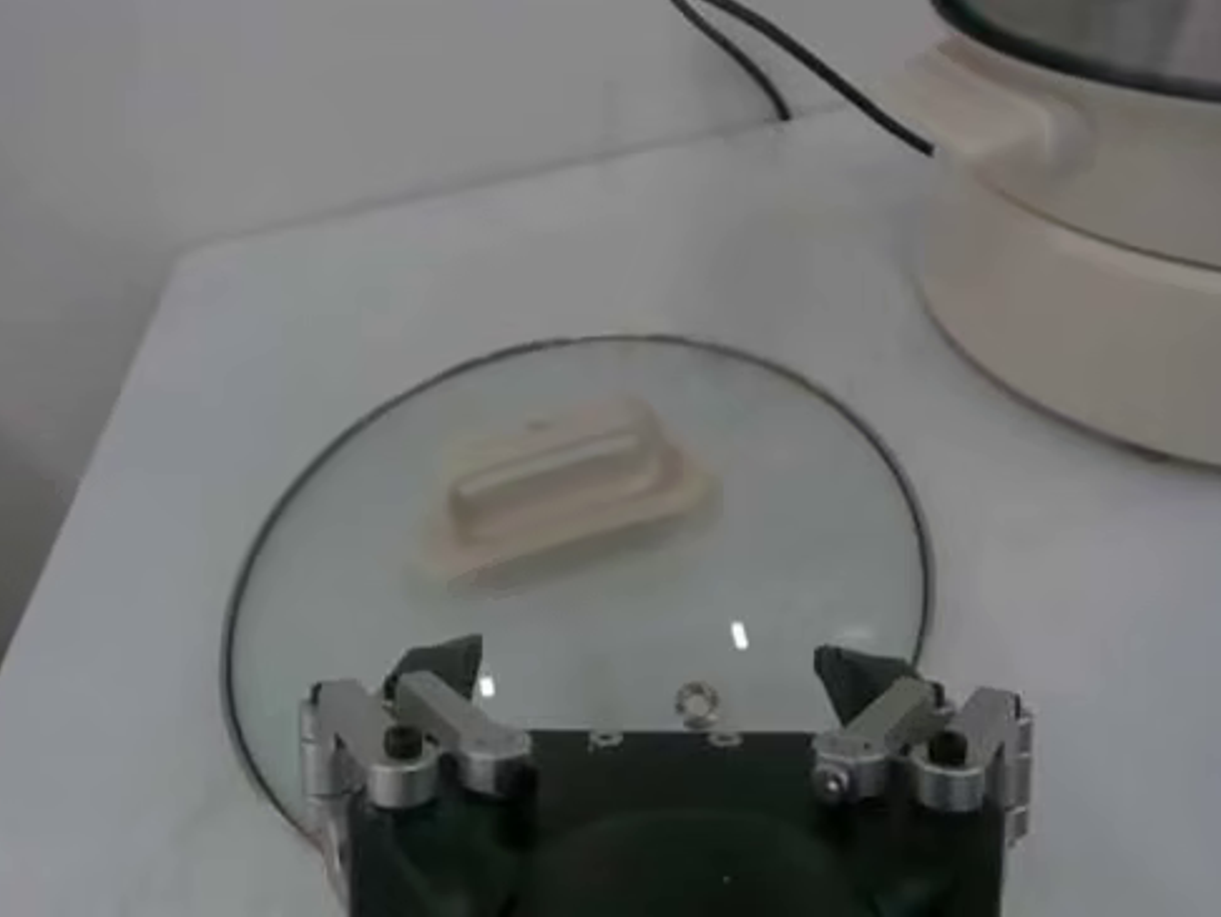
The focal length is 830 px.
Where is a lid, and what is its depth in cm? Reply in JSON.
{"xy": [616, 503], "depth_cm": 31.7}
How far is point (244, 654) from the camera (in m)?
0.328
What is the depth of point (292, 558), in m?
0.360
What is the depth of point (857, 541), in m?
0.324
